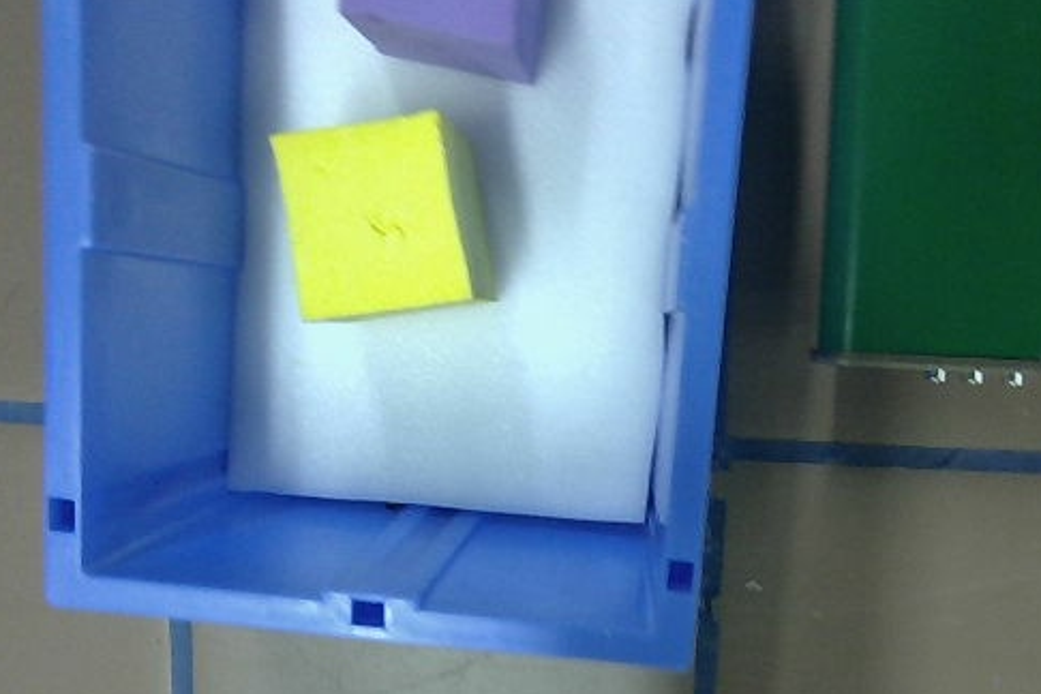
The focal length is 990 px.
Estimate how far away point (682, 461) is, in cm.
30.2
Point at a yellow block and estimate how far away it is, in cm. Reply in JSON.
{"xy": [380, 215], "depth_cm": 33.8}
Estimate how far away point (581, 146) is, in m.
0.382
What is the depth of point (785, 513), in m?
0.439
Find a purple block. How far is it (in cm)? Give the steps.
Location: (444, 1)
Edges: (345, 18), (545, 18)
Span in the image = 545 − 345 = 200 px
Real span ≈ 7.1 cm
Distance = focal length × real span / span in the image = 990 × 7.1 / 200 = 35.1 cm
